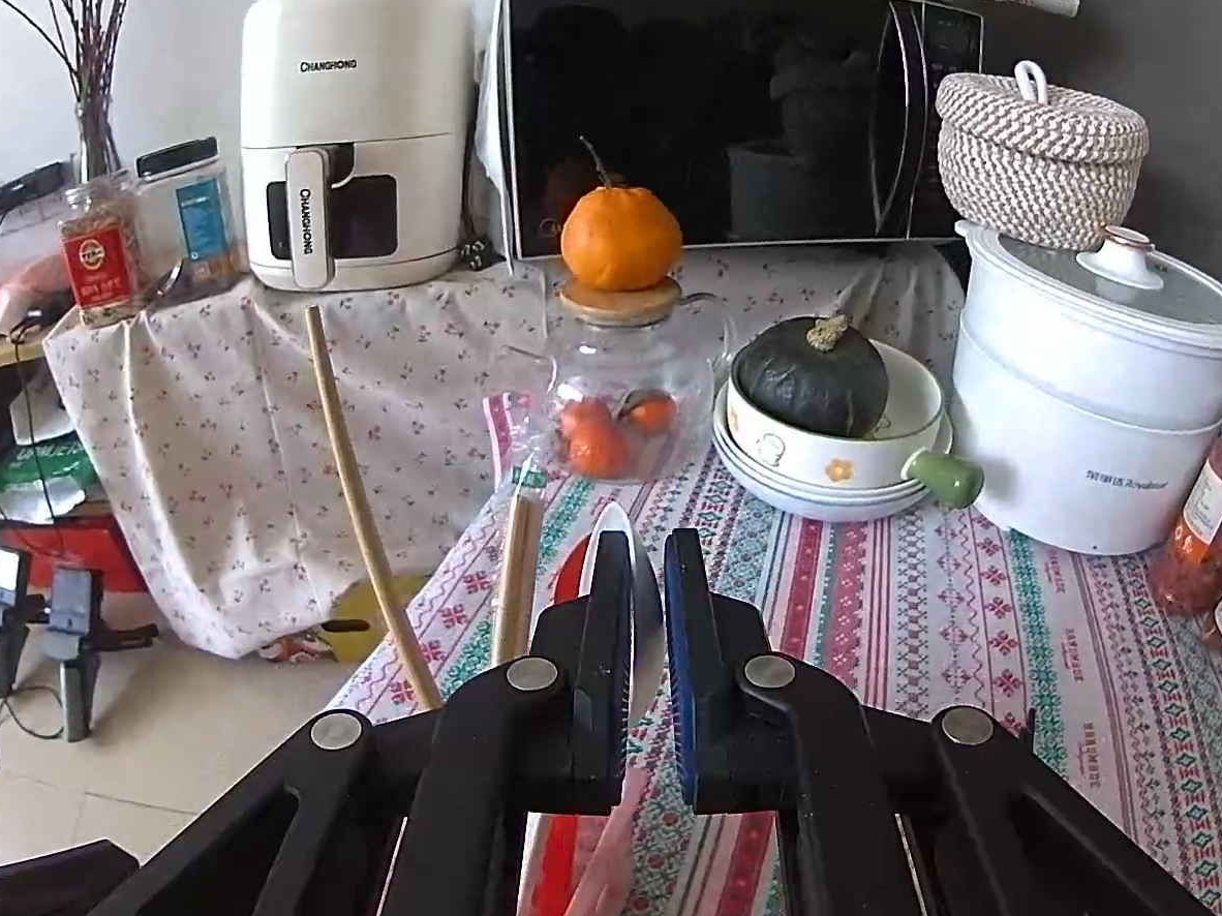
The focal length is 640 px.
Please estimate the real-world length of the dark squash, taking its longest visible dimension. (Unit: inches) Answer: 4.1
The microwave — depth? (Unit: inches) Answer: 19.3
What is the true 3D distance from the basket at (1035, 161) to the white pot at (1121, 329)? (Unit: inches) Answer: 5.2
